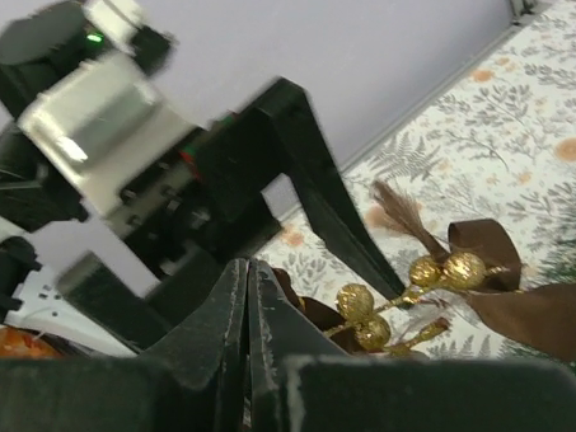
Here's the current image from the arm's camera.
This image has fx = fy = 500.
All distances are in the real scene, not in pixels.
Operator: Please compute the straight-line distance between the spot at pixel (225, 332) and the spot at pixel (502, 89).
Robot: about 81.1 centimetres
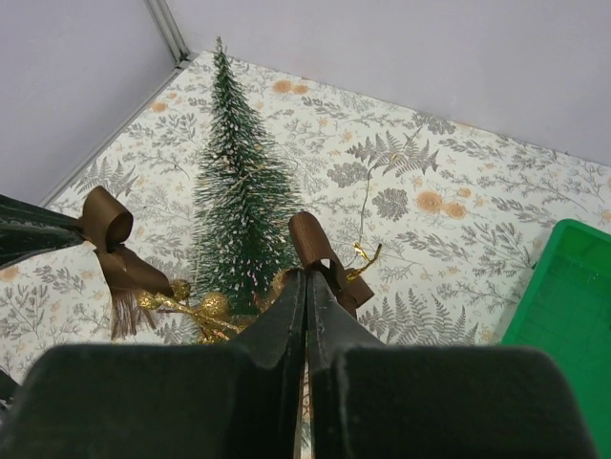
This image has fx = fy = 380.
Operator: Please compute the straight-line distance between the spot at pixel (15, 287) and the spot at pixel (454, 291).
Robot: about 67.8 centimetres
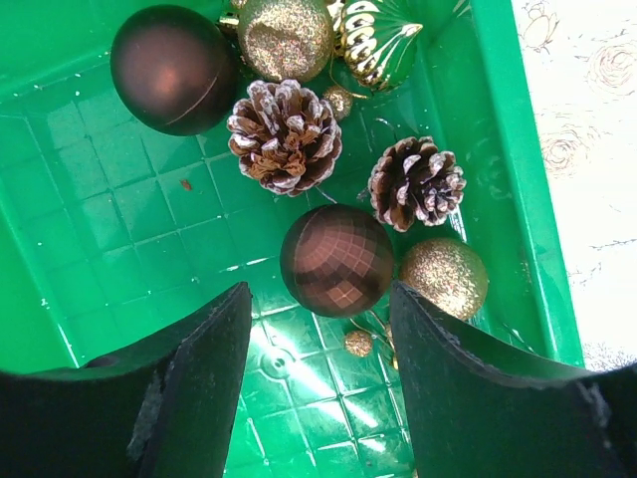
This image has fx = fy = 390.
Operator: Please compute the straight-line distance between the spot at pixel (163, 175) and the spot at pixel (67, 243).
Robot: about 6.4 centimetres
